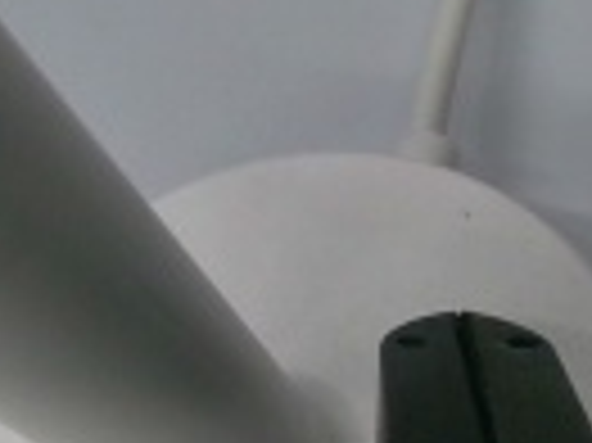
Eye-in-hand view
Let me know the depth of the spot at (146, 29). 21.8 centimetres.
Tell me the distance between the camera and the spot at (11, 115). 6.3 centimetres.
Which is the far one, the spot at (205, 183) or the spot at (264, 386)? The spot at (205, 183).
